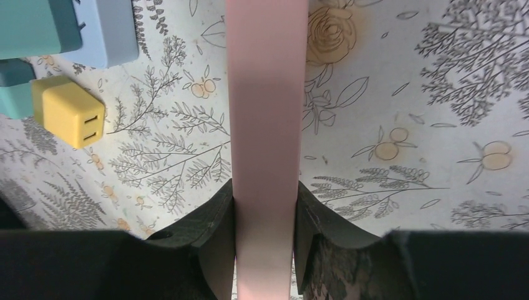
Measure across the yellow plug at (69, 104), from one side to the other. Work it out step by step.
True size: about 4.4 cm
Opposite edges: (50, 131), (82, 88)
Size in pixels = sqrt((82 - 50)^2 + (131 - 88)^2) = 54 px
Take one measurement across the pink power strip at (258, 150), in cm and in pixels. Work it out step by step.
True size: about 2.6 cm
Opposite edges: (232, 150), (299, 150)
Size in pixels = 299 - 232 = 67 px
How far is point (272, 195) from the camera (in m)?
0.11
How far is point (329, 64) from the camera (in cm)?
13.6
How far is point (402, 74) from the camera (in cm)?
12.5
